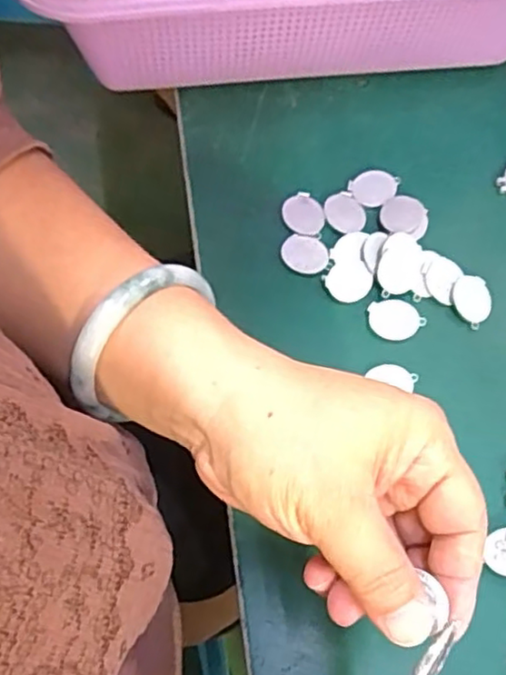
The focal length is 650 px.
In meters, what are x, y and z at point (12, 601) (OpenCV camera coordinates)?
(-0.059, 0.065, 0.153)

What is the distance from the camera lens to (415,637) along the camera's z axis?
0.641 feet

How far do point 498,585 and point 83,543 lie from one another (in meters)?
0.193

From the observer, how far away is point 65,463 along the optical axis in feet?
0.593

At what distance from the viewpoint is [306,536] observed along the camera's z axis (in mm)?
199

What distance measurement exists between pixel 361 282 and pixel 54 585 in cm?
22.7

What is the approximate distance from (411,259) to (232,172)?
111mm

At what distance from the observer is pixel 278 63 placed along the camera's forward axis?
0.380 meters

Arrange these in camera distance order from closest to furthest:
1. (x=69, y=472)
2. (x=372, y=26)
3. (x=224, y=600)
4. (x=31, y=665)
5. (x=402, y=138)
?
1. (x=31, y=665)
2. (x=69, y=472)
3. (x=372, y=26)
4. (x=402, y=138)
5. (x=224, y=600)

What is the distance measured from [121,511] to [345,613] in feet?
0.272

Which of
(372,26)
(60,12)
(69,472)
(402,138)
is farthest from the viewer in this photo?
(402,138)

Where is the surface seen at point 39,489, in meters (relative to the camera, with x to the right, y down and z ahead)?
(-0.057, 0.041, 0.168)

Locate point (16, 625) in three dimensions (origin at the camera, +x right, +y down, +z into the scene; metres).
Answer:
(-0.059, 0.072, 0.155)

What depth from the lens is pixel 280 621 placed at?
270mm

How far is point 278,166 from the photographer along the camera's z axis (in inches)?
14.76

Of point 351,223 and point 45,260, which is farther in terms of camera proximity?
point 351,223

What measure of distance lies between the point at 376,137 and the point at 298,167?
5.2 cm

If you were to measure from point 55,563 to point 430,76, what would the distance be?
361mm

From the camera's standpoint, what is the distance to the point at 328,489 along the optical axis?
19.4cm

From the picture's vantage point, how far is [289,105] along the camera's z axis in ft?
1.302

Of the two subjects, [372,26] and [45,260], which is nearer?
[45,260]

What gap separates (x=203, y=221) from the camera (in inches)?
14.22

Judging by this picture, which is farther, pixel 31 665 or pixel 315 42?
pixel 315 42
